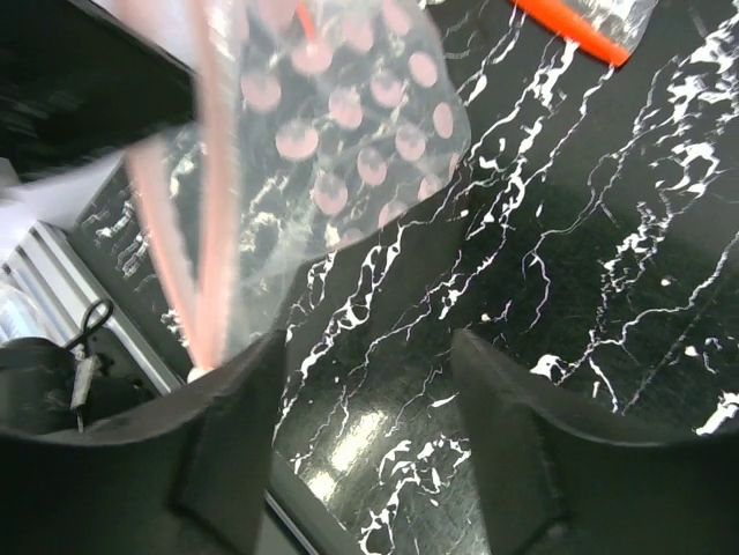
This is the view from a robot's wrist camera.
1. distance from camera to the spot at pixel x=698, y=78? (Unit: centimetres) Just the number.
34.2
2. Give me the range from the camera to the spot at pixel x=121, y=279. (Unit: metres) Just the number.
0.504
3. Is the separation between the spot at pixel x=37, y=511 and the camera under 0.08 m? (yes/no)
yes
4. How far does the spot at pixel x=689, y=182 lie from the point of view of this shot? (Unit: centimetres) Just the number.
32.5
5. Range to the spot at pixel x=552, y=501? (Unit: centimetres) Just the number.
7.1
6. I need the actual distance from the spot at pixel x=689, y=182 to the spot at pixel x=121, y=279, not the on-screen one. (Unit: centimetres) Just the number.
54.7
